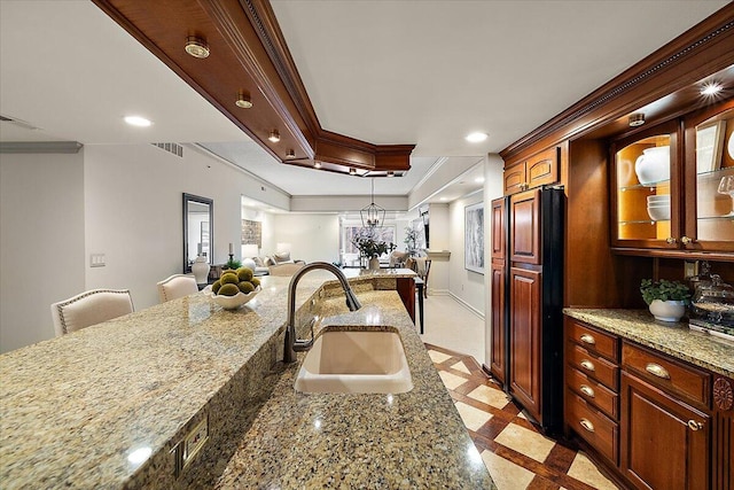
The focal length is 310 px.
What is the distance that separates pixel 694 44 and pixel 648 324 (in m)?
1.40

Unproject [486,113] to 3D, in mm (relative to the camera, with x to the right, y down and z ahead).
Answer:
(839, -924, 2137)

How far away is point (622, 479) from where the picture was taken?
170 centimetres

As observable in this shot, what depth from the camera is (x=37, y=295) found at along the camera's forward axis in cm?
302

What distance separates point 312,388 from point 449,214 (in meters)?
6.49

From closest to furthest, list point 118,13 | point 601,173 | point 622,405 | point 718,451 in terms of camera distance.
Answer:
1. point 118,13
2. point 718,451
3. point 622,405
4. point 601,173

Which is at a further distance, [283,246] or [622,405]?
[283,246]

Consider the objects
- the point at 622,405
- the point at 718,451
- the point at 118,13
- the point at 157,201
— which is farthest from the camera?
the point at 157,201

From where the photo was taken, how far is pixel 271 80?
1470 millimetres

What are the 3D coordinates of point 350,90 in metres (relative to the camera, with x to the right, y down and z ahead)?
(-0.10, -0.92, 1.82)

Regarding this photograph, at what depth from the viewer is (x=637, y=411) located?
5.22 feet

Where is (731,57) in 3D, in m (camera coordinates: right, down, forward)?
(1.46, -0.75, 1.22)

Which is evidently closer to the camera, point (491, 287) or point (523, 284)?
point (523, 284)

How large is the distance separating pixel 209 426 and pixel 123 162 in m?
3.62

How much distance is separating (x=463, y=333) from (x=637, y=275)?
8.41 feet

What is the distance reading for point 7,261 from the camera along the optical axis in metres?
3.01

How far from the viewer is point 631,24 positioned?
126 centimetres

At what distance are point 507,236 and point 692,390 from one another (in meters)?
1.46

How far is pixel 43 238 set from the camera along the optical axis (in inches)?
117

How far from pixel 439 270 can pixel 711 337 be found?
5707 millimetres

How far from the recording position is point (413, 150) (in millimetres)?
3047

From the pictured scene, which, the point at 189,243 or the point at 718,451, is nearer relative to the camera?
the point at 718,451

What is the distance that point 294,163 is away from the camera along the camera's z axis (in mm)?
2773
